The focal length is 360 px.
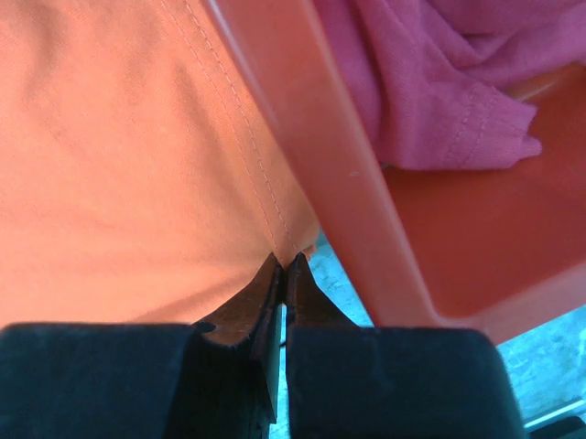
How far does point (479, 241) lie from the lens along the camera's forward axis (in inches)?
3.76

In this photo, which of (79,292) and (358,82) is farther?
(79,292)

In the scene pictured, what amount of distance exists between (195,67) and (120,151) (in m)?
0.04

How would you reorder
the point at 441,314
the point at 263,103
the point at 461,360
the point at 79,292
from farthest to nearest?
the point at 79,292 → the point at 441,314 → the point at 263,103 → the point at 461,360

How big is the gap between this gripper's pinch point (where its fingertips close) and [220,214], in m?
0.03

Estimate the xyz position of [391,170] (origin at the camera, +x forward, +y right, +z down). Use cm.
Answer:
(13.0, 3.3, -1.7)

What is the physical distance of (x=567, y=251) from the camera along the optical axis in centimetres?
8.4

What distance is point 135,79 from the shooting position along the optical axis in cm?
11.7

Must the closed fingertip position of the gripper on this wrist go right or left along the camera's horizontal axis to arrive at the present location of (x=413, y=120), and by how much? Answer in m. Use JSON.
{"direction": "right", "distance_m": 0.038}

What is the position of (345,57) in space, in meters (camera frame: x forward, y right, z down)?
(0.088, 0.011, -0.039)

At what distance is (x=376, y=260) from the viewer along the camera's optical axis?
7.3 centimetres

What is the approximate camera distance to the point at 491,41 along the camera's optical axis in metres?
0.10

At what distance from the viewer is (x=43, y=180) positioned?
0.13 metres

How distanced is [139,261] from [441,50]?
0.13 m

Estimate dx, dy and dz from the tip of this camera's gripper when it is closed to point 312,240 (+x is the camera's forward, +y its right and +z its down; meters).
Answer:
(0.003, 0.011, -0.009)

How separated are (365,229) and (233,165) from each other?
7.8 cm

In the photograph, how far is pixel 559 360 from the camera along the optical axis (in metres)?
0.23

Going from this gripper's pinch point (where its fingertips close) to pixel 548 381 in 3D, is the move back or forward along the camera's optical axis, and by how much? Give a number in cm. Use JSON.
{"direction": "forward", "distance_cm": 8.5}

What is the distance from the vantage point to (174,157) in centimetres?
13.1

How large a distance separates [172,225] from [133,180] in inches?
0.88

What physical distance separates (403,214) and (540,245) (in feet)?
0.12

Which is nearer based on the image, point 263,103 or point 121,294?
point 263,103

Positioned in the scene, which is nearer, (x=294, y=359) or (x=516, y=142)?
(x=294, y=359)

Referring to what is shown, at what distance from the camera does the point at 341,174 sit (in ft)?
0.21

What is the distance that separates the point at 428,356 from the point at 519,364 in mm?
241

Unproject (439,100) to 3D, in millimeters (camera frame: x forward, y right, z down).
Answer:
(106, 41, -35)

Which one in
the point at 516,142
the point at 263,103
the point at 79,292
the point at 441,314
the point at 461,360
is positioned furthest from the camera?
the point at 79,292
